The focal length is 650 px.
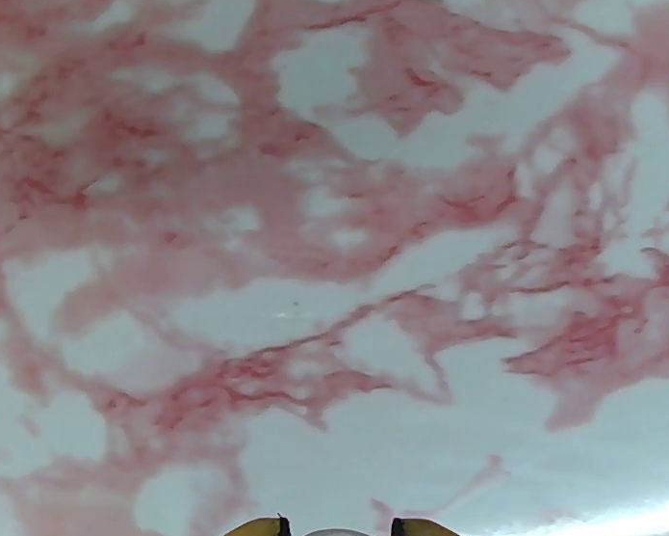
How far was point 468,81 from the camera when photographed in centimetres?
18.7

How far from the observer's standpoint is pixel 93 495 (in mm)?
207

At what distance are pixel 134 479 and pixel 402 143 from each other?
0.140 metres

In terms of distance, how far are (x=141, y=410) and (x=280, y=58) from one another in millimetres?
120

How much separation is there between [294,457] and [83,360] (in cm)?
7.6

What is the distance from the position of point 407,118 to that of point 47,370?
0.143 meters

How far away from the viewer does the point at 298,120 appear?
0.191 metres

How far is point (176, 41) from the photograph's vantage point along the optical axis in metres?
0.191

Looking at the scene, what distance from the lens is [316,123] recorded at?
191 millimetres

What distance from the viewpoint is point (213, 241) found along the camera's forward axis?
0.644ft

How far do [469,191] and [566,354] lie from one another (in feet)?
0.194

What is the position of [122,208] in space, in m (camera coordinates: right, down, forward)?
(-0.066, -0.018, 0.197)

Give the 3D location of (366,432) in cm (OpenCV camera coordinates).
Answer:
(1.0, 5.1, 19.9)

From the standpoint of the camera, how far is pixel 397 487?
0.200 meters

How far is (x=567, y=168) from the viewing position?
0.188 meters

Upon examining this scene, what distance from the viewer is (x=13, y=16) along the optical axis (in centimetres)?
19.4

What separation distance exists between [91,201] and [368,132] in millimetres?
90

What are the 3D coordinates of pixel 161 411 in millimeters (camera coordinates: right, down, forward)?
(-56, 46, 202)
